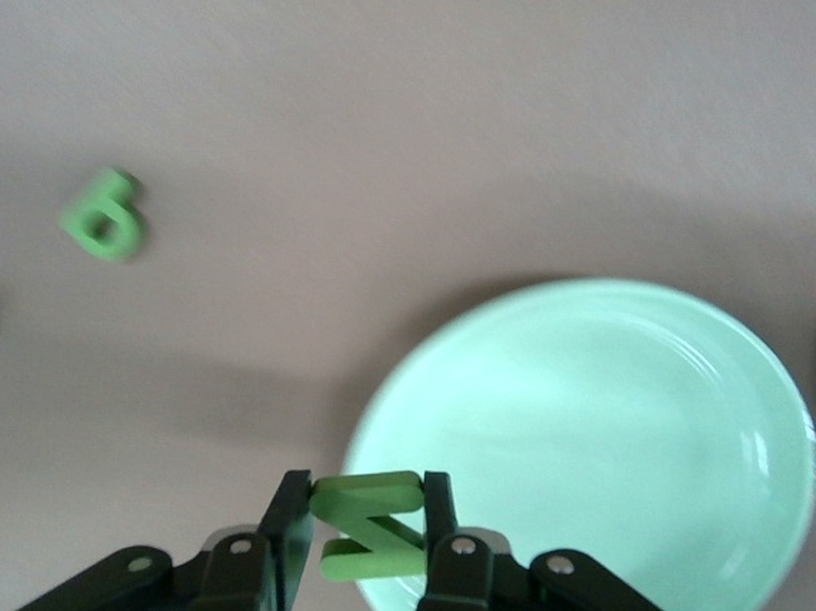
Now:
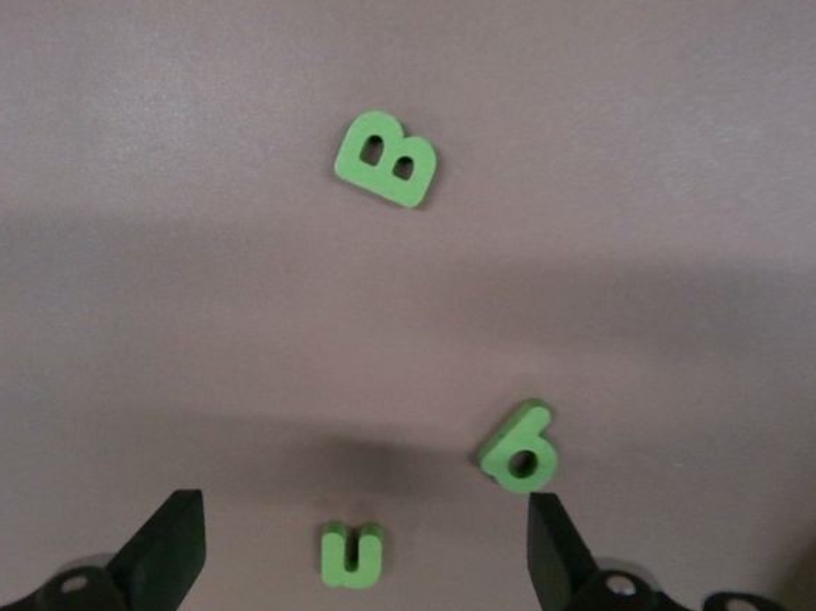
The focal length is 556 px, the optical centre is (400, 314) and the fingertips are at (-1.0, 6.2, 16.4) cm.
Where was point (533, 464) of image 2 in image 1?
[113, 231]
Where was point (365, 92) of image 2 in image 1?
out of view
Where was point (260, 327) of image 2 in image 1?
out of view
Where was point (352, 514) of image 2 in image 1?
out of view
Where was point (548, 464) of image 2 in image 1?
[127, 234]
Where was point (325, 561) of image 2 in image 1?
out of view
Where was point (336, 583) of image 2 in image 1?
out of view
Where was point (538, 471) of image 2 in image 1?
[117, 240]
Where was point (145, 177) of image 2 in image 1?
out of view
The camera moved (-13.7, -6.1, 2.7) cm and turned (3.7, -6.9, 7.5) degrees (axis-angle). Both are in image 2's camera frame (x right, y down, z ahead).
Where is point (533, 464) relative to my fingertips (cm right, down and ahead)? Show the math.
Same point in image 1: (113, 231)
Lens distortion: small
Corrected for the turn = (113, 231) rotated by (-3.7, 6.9, -7.5) degrees = (189, 302)
Disparity in x = 189 - 533 = -344 px
Pixels from centre = 189 - 400 = -211 px
Depth = (focal length * move right - pixels from centre * move ahead) / disparity = (556 * (-13.7) - (-211) * 2.7) / (-344) = (-7617.2 - (-569.7)) / (-344) = -7047.5 / (-344) = 20.5 cm
Right of the camera = (x - centre x) * depth / focal length = (533 - 400) * 20.5 / 556 = 4.9 cm
Down from the camera = (y - centre y) * depth / focal length = (464 - 314) * 20.5 / 556 = 5.5 cm
Offset = (right, down, depth) - fingertips = (4.9, 5.5, 20.5) - (-1.0, 6.2, 16.4) = (5.9, -0.7, 4.1) cm
Between the fingers? no
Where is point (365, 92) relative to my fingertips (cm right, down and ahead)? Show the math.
Same point in image 1: out of view, so can't triangulate
Depth ≈ 18.5 cm
Right of the camera = (x - centre x) * depth / focal length = (365 - 400) * 18.5 / 556 = -1.2 cm
Down from the camera = (y - centre y) * depth / focal length = (92 - 314) * 18.5 / 556 = -7.4 cm
Offset = (right, down, depth) - fingertips = (-1.2, -7.4, 18.5) - (-1.0, 6.2, 16.4) = (-0.2, -13.6, 2.1) cm
Between the fingers? no
